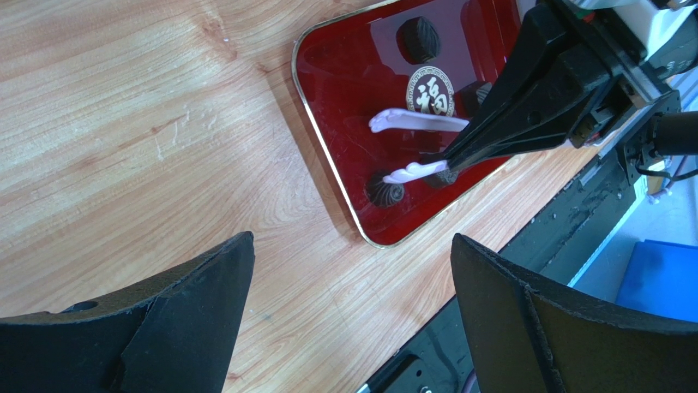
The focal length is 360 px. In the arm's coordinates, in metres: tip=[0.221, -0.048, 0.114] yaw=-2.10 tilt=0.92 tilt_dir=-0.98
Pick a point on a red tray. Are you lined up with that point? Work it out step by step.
Red tray: at (344, 99)
Going straight down, the gripper lands at: (273, 215)
Gap right in the image ≈ 0.053 m
Gap up in the image ≈ 0.084 m
Image right, in the arm's axes = (cos(yaw), sin(yaw)) = (cos(-2.10), sin(-2.10)) = (-0.505, -0.863)
Image up, in the arm's axes = (-sin(yaw), cos(yaw)) = (0.863, -0.505)
Move = gap right × image right + gap up × image up = 0.053 × (-0.505, -0.863) + 0.084 × (0.863, -0.505) = (0.046, -0.088) m
New position = tip + move = (0.221, -0.048) + (0.046, -0.088) = (0.267, -0.136) m
Distance to move = √(0.046² + (-0.088)²) = 0.099 m
Lined up (within 0.02 m)? 0.099 ≥ 0.02, so no
